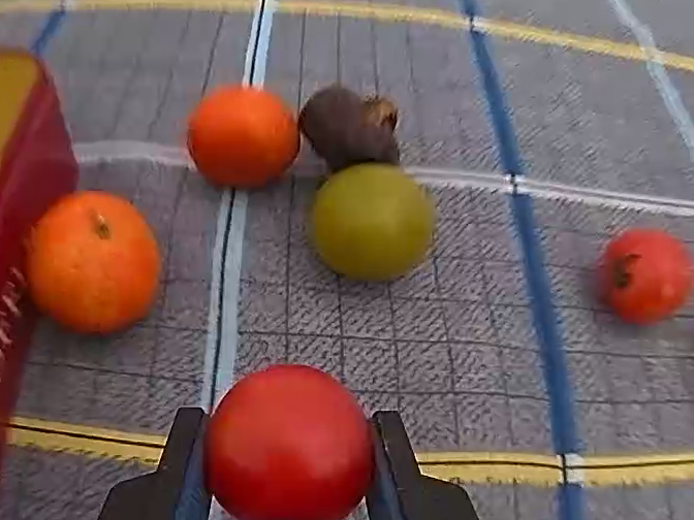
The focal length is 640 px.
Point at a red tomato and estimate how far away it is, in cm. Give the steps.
Location: (290, 441)
Edges: (204, 448), (372, 448)
Size in the image = 372 - 204 = 168 px
Physical size ≈ 2.9 cm
Depth = focal length · physical size / size in the image = 640 · 2.9 / 168 = 11.0 cm
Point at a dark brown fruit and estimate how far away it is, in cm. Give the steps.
Location: (347, 129)
Edges: (301, 129), (396, 126)
Size in the image = √((396 - 301)² + (129 - 126)²) = 95 px
Physical size ≈ 3.1 cm
Depth = focal length · physical size / size in the image = 640 · 3.1 / 95 = 20.9 cm
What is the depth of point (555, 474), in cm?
16.3
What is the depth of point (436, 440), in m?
0.170
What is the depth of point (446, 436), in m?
0.170
